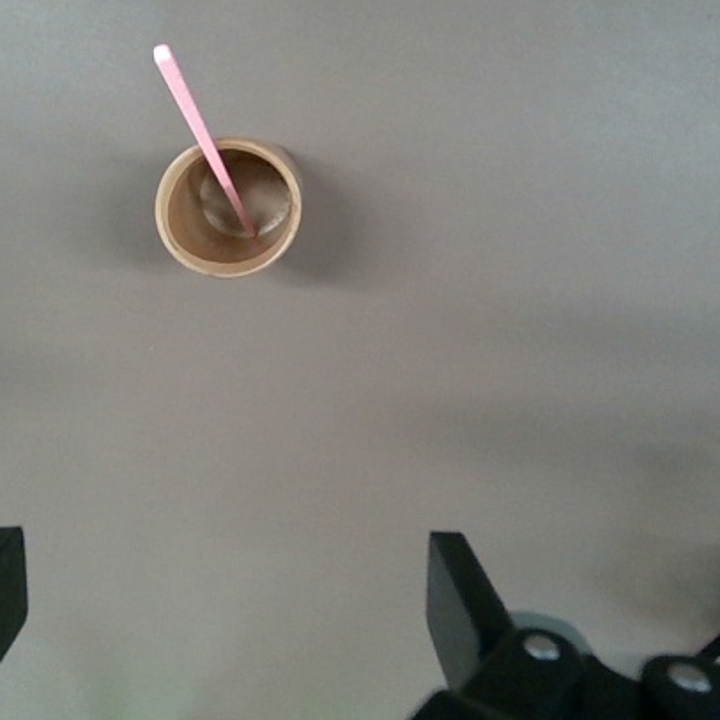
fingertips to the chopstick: 9.9 inches
